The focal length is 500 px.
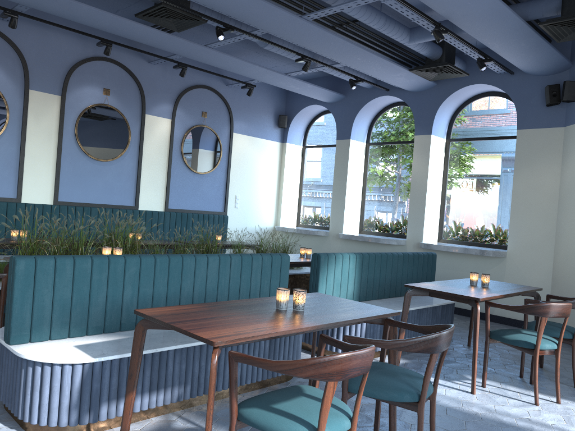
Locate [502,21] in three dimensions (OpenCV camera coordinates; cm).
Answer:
(218, -197, 504)

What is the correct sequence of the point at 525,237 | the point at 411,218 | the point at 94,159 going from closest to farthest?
the point at 525,237, the point at 94,159, the point at 411,218

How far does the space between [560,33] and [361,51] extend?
7.39ft

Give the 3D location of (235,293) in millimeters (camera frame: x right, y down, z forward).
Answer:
(-409, 612, 3921)

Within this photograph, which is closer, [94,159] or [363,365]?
[363,365]

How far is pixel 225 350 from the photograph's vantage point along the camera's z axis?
11.1 ft

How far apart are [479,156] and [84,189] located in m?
5.98

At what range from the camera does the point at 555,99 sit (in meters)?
6.39

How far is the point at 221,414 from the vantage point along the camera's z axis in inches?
125

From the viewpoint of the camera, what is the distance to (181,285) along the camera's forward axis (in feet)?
11.7

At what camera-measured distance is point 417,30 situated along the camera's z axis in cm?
621

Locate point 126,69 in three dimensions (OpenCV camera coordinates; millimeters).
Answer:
(-2463, -2240, 7625)

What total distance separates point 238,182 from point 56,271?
6490mm

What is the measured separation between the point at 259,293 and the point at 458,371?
198 centimetres

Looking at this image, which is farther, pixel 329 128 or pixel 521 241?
pixel 329 128

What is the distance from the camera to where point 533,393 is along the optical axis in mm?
4046

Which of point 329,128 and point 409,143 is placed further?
point 329,128

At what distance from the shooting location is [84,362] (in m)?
2.66

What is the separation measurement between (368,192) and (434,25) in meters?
4.03

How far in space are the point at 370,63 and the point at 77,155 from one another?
4.36 m

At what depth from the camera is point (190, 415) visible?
3119 millimetres

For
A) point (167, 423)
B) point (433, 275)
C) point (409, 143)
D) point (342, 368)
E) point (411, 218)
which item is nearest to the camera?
point (342, 368)

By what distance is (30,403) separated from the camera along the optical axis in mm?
2686
